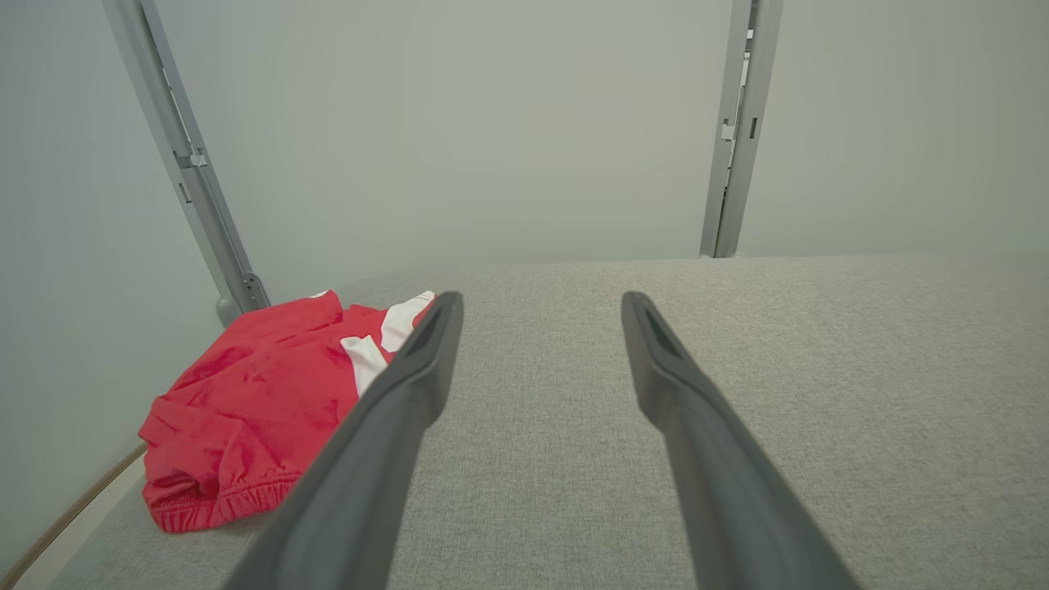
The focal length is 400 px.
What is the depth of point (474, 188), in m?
0.773
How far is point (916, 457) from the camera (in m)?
0.231
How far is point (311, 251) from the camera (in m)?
0.856
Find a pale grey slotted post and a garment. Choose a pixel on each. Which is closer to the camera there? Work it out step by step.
Pale grey slotted post: pixel (143, 66), depth ≈ 60.2 cm
Garment: pixel (242, 423), depth ≈ 25.7 cm
Comparison: 25.7 < 60.2
Closer: garment
